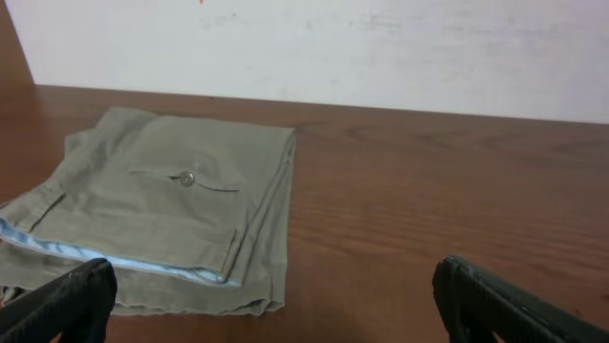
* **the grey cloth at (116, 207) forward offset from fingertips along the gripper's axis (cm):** 19.9
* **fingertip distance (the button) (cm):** 29.2
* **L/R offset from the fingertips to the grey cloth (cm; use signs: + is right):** -15.4
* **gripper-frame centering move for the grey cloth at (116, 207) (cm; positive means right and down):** (-15.4, 11.6)
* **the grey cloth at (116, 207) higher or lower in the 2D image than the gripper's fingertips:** higher
